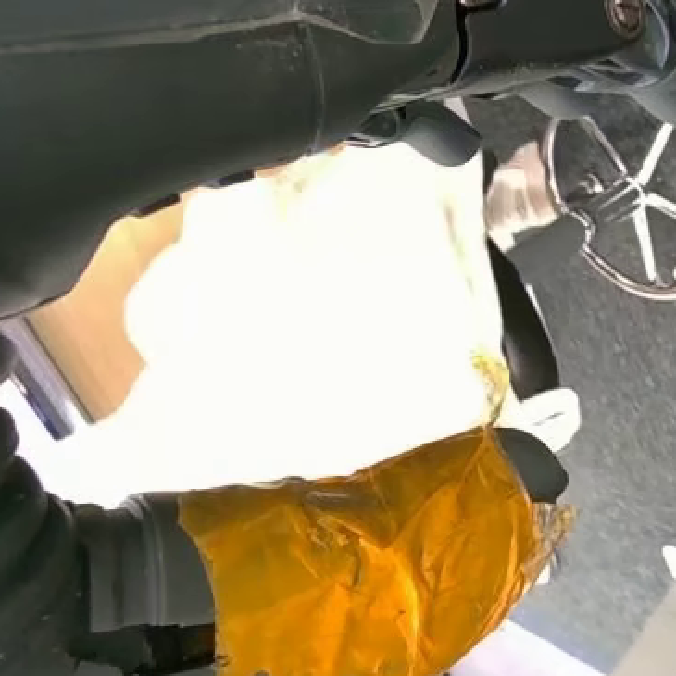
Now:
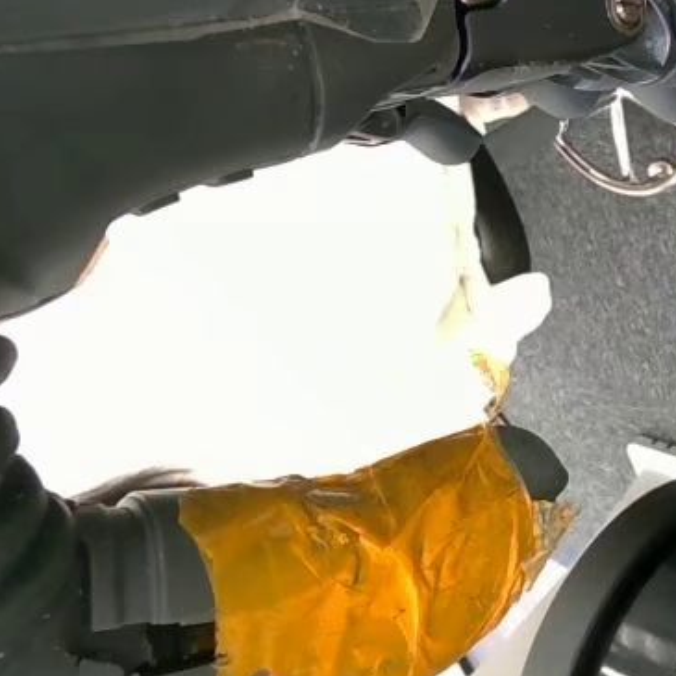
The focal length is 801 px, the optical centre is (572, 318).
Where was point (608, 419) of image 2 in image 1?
[643, 520]
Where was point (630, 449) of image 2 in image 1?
[666, 550]
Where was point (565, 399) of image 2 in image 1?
[599, 501]
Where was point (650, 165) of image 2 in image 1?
out of view
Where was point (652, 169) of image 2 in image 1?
out of view
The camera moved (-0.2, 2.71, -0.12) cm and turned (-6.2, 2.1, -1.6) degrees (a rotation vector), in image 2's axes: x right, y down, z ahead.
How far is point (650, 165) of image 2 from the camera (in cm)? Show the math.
Same point in image 1: out of view, so can't triangulate
Depth by eye ≈ 116.6 cm
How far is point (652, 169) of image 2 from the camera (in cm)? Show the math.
Same point in image 1: out of view, so can't triangulate
Depth by eye ≈ 116.5 cm
